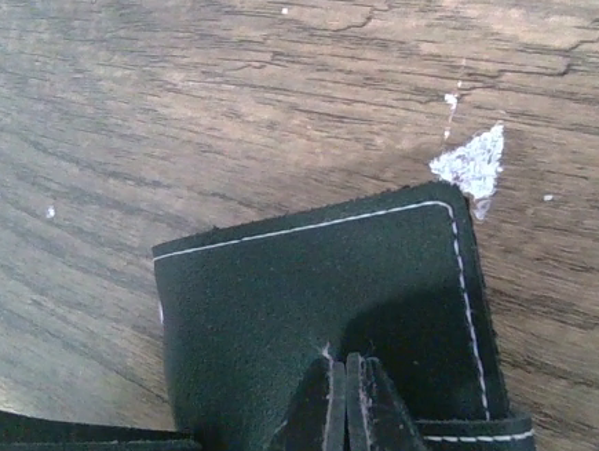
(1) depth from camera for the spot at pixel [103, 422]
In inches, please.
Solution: 6.0 inches
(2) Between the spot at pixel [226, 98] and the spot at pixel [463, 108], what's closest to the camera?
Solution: the spot at pixel [463, 108]
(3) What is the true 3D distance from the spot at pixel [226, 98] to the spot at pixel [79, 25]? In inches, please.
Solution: 2.3 inches
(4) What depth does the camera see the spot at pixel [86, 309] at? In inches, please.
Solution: 6.2 inches
